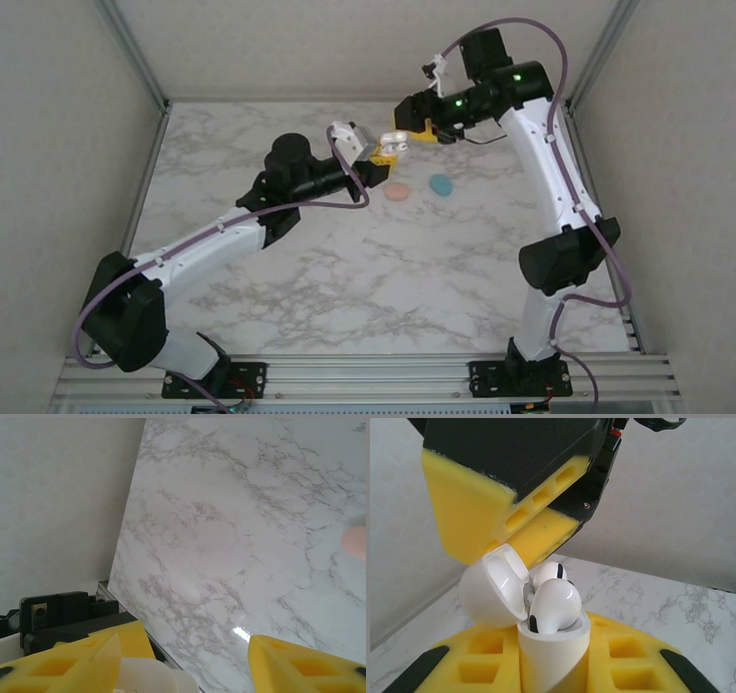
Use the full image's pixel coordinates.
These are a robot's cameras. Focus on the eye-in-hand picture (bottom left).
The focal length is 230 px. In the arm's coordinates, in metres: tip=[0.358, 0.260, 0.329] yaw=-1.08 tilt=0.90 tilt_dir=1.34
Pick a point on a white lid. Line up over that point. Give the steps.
White lid: at (149, 675)
Where the gripper would land: (335, 596)
Offset right in the image ≈ -0.007 m
Offset up in the image ≈ -0.012 m
Image right, in the arm's axes = (cos(yaw), sin(yaw)) = (cos(-1.08), sin(-1.08)) = (0.471, -0.882)
Image up, in the arm's axes = (-sin(yaw), cos(yaw)) = (0.882, 0.471)
Move = offset right × image right + offset up × image up = -0.007 × (0.471, -0.882) + (-0.012) × (0.882, 0.471) = (-0.014, 0.001) m
New position = tip + move = (0.358, 0.260) + (-0.014, 0.001) = (0.344, 0.261) m
Length of the move = √((-0.014)² + 0.001²) = 0.014 m
Lined up before the move (within 0.02 m)? 0.014 < 0.02, so yes
